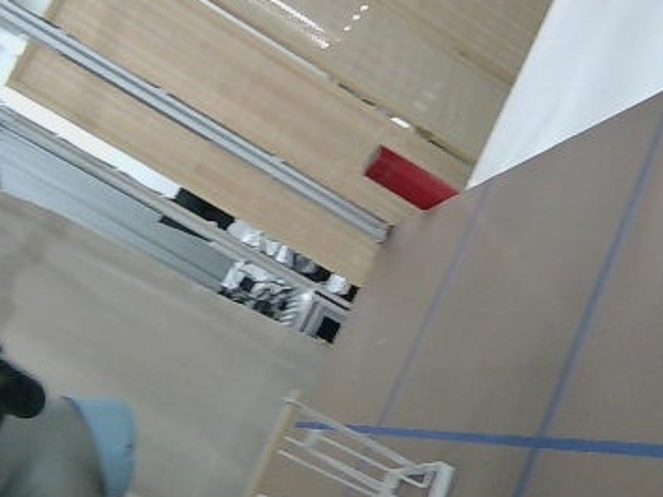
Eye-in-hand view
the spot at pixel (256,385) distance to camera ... 210 cm
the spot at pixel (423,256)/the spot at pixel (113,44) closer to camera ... the spot at pixel (423,256)
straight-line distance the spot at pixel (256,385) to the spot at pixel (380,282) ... 79 cm
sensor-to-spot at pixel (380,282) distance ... 140 cm
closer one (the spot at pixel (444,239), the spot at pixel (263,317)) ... the spot at pixel (444,239)
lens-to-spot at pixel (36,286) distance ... 199 cm
